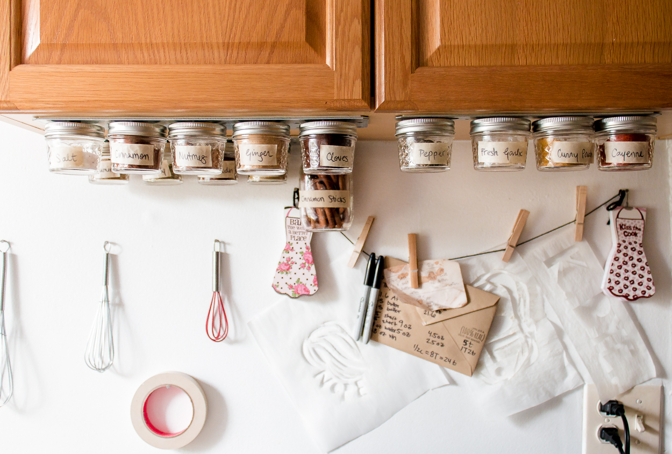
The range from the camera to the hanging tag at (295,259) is 0.83 m.
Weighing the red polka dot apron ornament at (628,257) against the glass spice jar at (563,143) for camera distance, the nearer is the glass spice jar.
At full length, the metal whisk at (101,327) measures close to 0.20 m.
